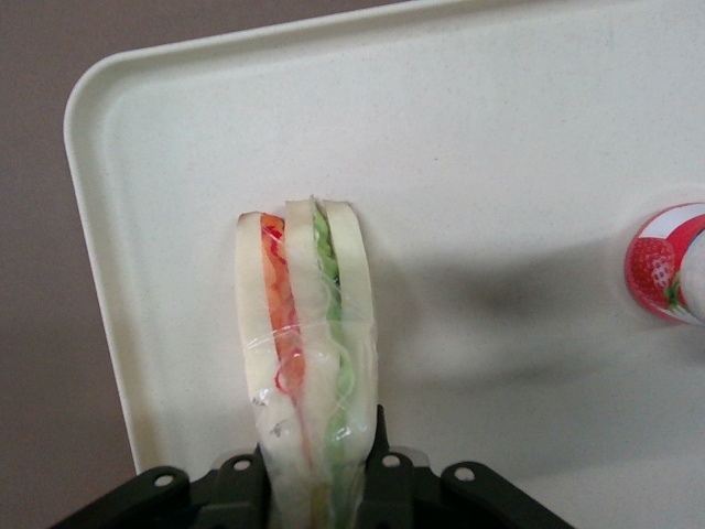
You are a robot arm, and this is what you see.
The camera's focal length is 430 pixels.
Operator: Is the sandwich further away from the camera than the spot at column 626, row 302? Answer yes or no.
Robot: No.
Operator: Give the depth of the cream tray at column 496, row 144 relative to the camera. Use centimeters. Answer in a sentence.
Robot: The picture puts the cream tray at column 496, row 144 at a depth of 17.8 cm.
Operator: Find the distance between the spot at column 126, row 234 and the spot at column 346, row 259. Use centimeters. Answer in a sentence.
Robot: Measured point to point, the spot at column 126, row 234 and the spot at column 346, row 259 are 10.5 cm apart.
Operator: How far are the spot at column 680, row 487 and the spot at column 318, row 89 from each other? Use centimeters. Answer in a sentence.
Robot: A string stretched from the spot at column 680, row 487 to the spot at column 318, row 89 would measure 23.9 cm.
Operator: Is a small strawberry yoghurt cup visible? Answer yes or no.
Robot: Yes.
